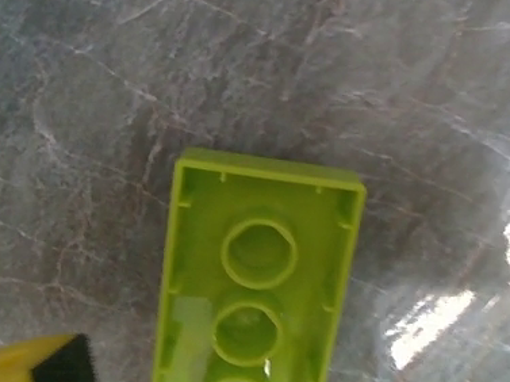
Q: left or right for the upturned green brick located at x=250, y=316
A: left
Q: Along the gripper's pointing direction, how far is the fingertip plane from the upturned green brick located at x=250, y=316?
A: around 0.011 m
